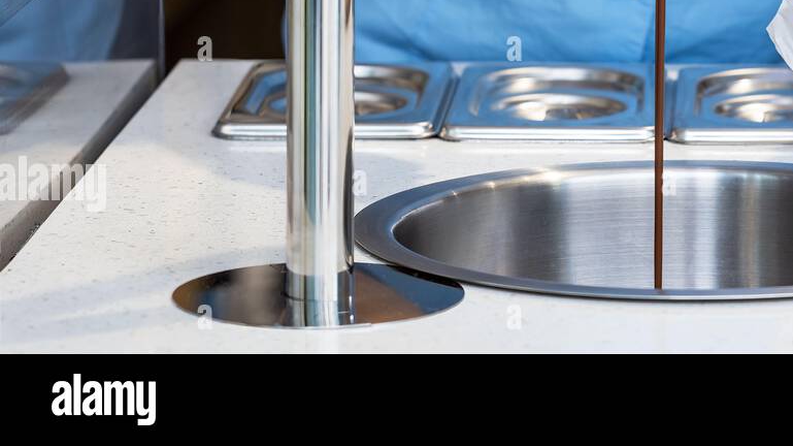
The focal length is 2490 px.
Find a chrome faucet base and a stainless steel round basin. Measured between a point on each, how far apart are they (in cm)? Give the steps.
Chrome faucet base: at (290, 313), depth ≈ 104.2 cm
Stainless steel round basin: at (702, 231), depth ≈ 126.2 cm
Gap across the image ≈ 17.6 cm
Depth gap = 126.2 - 104.2 = 22.0 cm
Total distance = sqrt(gap across the image^2 + depth gap^2) = sqrt(17.6^2 + 22.0^2) = 28.2 cm
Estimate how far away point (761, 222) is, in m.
1.26
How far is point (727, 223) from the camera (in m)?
1.26
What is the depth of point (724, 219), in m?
1.26
